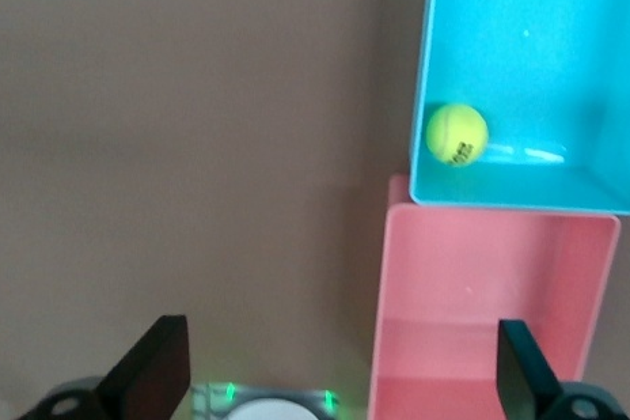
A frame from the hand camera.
> Relative to the claw's center line in the wrist camera, how far up or down is the tennis ball seen at (456, 136)? Use a full sentence.
In the wrist view, the vertical jog that puts the tool tip in line with the tennis ball seen at (456, 136) is 1.8 cm up.
> Looking at this photo, what's the depth of the tennis ball seen at (456, 136)? Use a full sentence.
In this image, the depth of the tennis ball seen at (456, 136) is roughly 54.2 cm.
> You're trying to reach the tennis ball seen at (456, 136). Move left or right? Use a full sentence.
Horizontally, the tennis ball seen at (456, 136) is offset from the gripper to the right.
